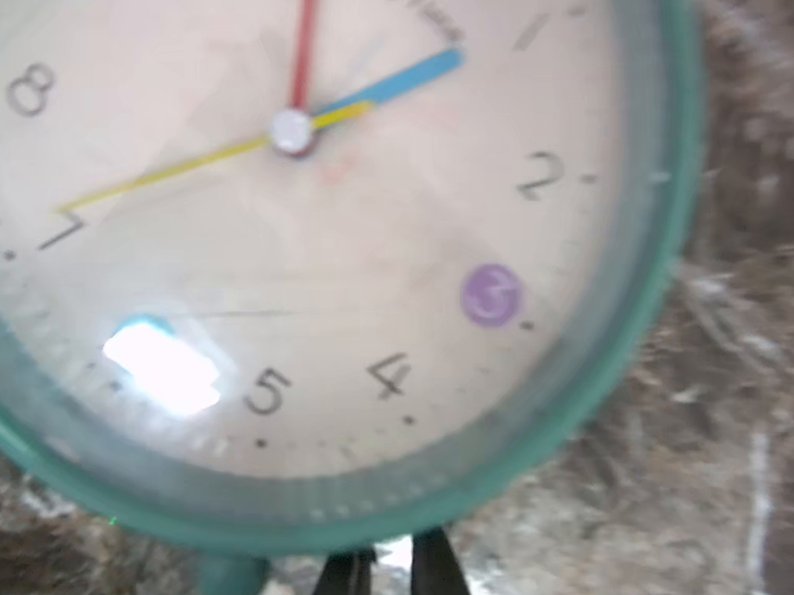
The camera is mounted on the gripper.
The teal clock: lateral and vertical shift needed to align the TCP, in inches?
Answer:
Correction is 0.9 inches to the left and 2.9 inches up.
